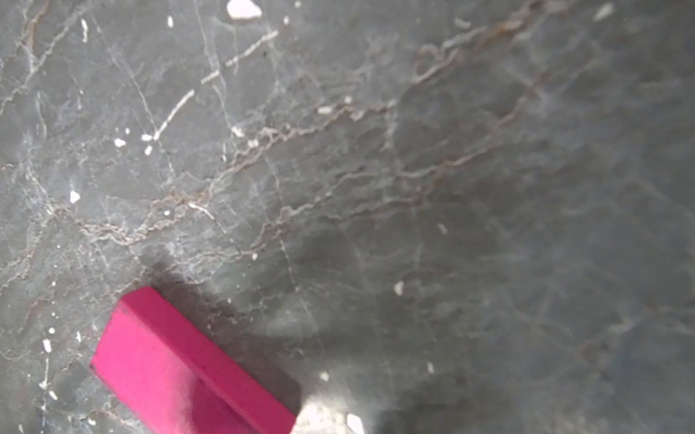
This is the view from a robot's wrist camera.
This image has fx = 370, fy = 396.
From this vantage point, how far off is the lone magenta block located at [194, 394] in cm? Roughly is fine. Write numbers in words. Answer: nine centimetres
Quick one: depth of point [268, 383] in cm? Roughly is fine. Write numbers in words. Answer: ten centimetres
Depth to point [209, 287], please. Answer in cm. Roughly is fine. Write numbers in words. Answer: ten centimetres
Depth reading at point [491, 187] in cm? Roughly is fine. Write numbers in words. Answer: nine centimetres
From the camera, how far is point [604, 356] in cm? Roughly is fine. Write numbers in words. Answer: nine centimetres
